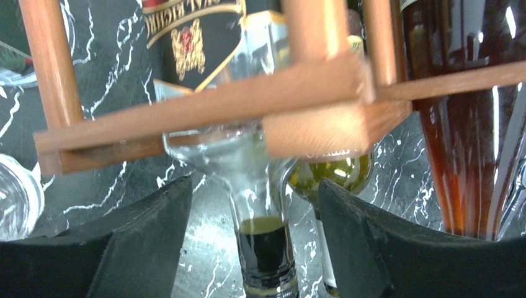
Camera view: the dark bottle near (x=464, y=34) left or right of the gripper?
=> Easy: right.
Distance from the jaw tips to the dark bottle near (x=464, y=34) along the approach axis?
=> 6.6 cm ahead.
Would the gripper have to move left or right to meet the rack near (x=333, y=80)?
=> I'd say right.
